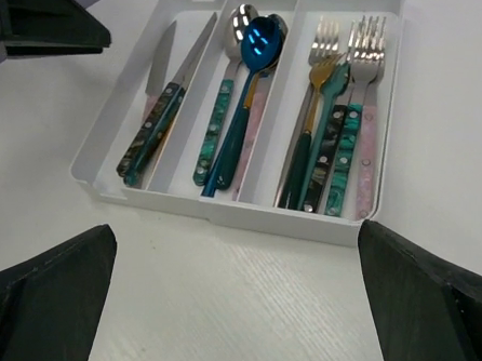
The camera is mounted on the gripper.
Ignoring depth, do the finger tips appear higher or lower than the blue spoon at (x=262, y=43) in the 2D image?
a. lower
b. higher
a
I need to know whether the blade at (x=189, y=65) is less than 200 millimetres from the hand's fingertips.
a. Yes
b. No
b
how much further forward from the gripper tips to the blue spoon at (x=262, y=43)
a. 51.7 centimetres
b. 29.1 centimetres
b
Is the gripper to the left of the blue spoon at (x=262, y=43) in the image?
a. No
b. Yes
b
